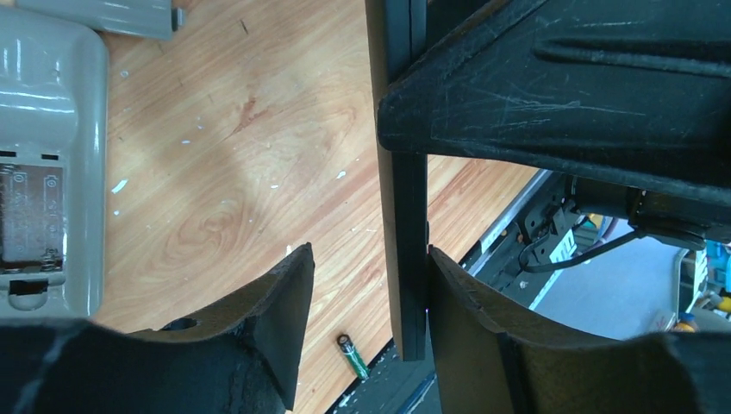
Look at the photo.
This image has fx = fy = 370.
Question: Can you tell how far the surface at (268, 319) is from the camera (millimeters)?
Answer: I'd estimate 79 millimeters.

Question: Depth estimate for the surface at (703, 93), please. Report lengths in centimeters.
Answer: Roughly 7.0 centimeters.

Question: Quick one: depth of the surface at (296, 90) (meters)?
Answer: 0.223 meters from the camera.

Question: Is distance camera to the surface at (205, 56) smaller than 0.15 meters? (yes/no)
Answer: no

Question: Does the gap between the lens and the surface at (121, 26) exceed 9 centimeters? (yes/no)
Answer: yes

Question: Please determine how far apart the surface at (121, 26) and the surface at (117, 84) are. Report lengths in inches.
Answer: The distance is about 1.0 inches.

